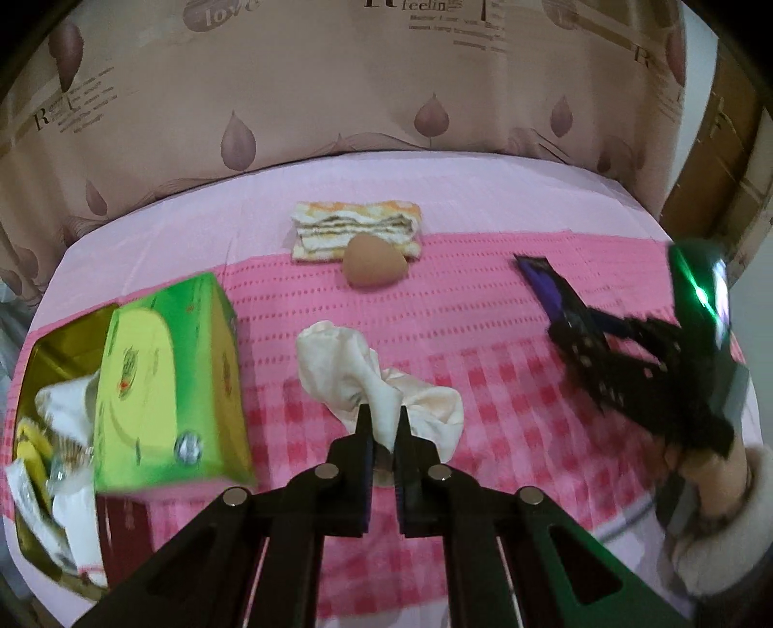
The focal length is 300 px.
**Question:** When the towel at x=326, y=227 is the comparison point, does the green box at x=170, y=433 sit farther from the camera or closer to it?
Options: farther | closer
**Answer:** closer

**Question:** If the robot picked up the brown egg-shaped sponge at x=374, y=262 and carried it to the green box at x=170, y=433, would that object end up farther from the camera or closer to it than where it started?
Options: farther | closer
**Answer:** closer

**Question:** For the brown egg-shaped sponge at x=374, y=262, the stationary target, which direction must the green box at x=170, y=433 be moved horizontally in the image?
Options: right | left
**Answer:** right

